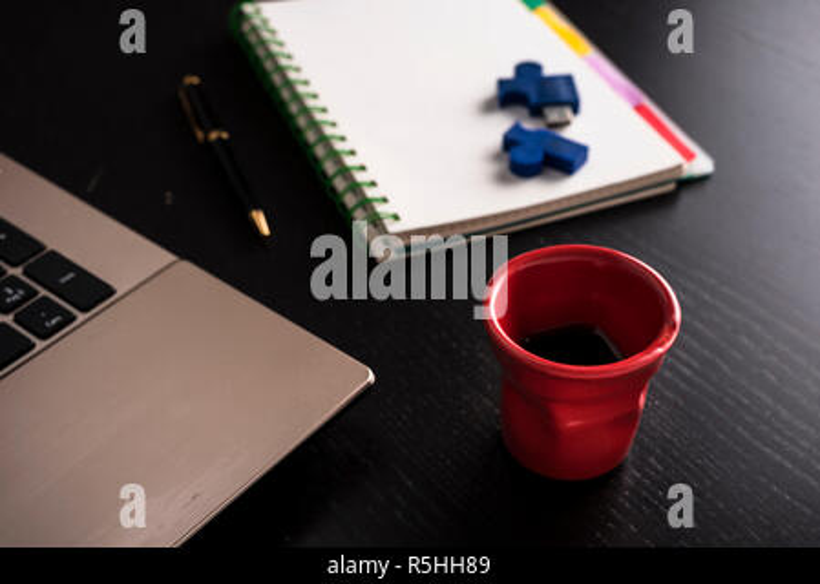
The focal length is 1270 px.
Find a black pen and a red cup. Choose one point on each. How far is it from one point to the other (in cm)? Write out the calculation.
Black pen: at (220, 146), depth ≈ 60.9 cm
Red cup: at (578, 393), depth ≈ 43.8 cm
Offset across the image ≈ 18.2 cm
Depth offset = 60.9 - 43.8 = 17.1 cm
Straight-line distance = √(offset across the image² + depth offset²) = √(18.2² + 17.1²) = 25.0 cm
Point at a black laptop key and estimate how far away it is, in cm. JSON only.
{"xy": [68, 281], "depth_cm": 52.5}
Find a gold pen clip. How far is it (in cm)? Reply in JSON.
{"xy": [189, 108], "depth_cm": 63.8}
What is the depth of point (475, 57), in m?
0.642
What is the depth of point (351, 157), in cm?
58.5
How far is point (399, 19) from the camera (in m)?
0.670
